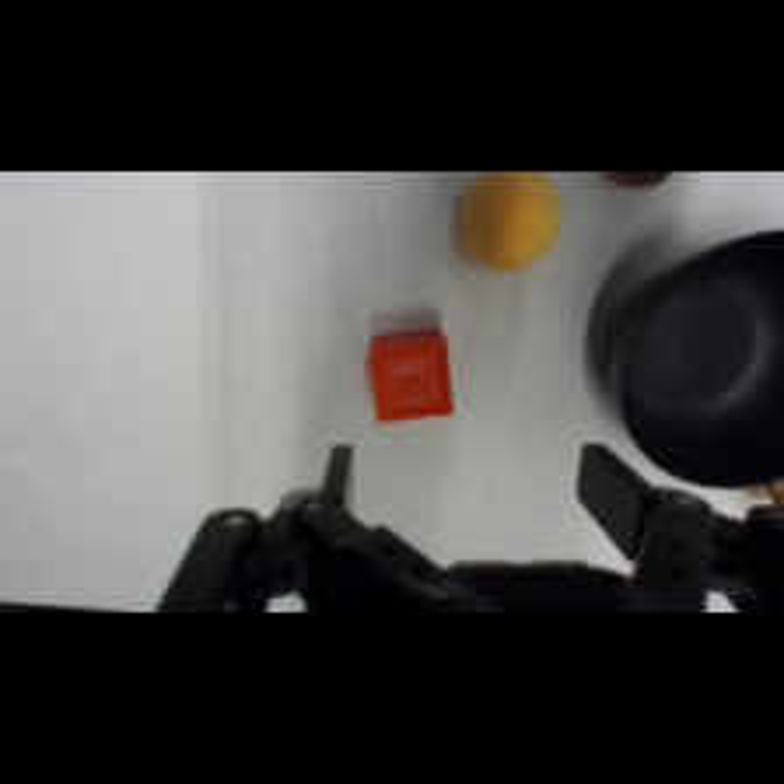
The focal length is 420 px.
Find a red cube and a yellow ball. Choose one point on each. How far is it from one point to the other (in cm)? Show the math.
Red cube: at (411, 376), depth ≈ 29.6 cm
Yellow ball: at (509, 218), depth ≈ 26.1 cm
Difference in the image plane ≈ 11.2 cm
Depth difference = 29.6 - 26.1 = 3.5 cm
Total distance = √(difference in the image plane² + depth difference²) = √(11.2² + 3.5²) = 11.7 cm
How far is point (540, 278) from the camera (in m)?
0.33
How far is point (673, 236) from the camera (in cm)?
31.4
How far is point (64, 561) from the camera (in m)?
0.41
